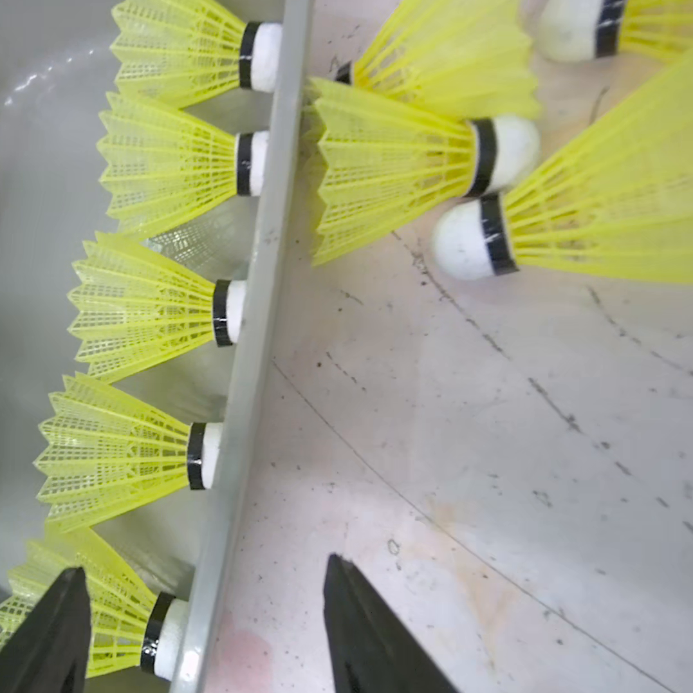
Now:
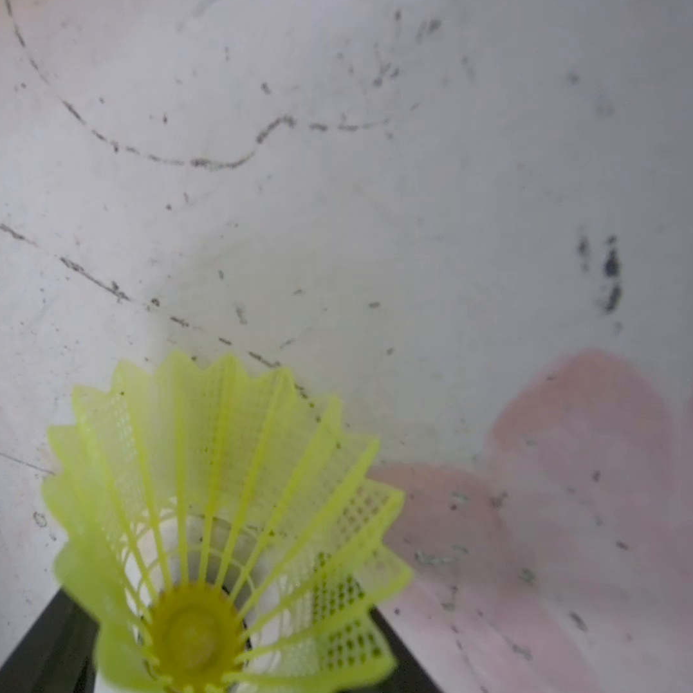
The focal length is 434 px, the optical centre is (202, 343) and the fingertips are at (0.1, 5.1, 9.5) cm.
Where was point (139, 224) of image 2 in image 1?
[617, 389]
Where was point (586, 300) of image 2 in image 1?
out of view
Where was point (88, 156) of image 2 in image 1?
[593, 327]
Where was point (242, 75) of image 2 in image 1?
out of view
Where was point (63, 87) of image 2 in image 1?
[594, 280]
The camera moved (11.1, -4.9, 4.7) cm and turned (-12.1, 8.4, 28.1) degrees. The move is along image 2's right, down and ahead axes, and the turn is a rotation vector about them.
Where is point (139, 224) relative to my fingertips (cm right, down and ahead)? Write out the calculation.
Same point in image 1: (617, 389)
Lens distortion: small
Without the rotation = (617, 389) rotated by (12.1, -8.4, -28.1) degrees = (481, 128)
Parallax in x = 481 - 139 = 342 px
Pixels from centre = 481 - 202 = 279 px
Depth = (focal length * move right - pixels from centre * move ahead) / parallax = (434 * 11.1 - 279 * 4.7) / 342 = (4817.4 - 1311.3) / 342 = 3506.1 / 342 = 10.3 cm
Right of the camera ≈ -1.5 cm
Down from the camera ≈ -2.6 cm
Offset = (right, down, depth) - fingertips = (-1.5, -2.6, 10.3) - (0.1, 5.1, 9.5) = (-1.6, -7.7, 0.8) cm
Between the fingers? no
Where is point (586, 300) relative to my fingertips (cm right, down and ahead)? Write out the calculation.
Same point in image 1: out of view, so can't triangulate
Depth ≈ 8.0 cm
Right of the camera = (x - centre x) * depth / focal length = (586 - 202) * 8.0 / 434 = 7.1 cm
Down from the camera = (y - centre y) * depth / focal length = (300 - 343) * 8.0 / 434 = -0.8 cm
Offset = (right, down, depth) - fingertips = (7.1, -0.8, 8.0) - (0.1, 5.1, 9.5) = (7.0, -5.9, -1.5) cm
Between the fingers? no
